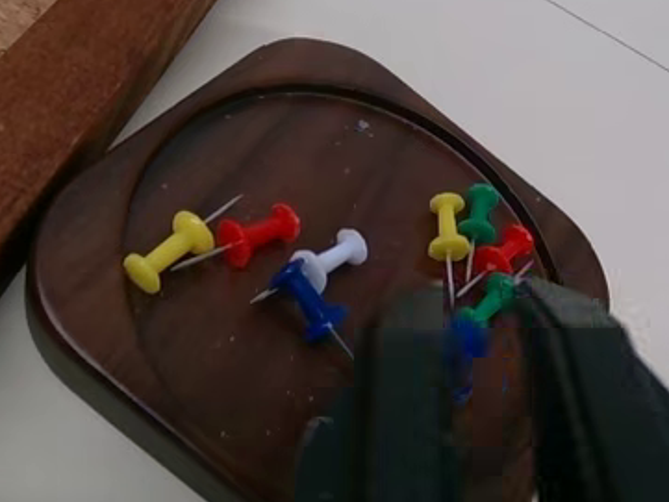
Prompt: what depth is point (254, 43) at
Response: About 15.8 centimeters.

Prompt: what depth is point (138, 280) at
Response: About 11.6 centimeters.

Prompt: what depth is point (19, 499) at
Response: About 10.3 centimeters.

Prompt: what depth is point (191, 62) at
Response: About 15.0 centimeters.

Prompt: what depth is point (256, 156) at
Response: About 13.9 centimeters.

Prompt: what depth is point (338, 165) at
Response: About 14.7 centimeters.

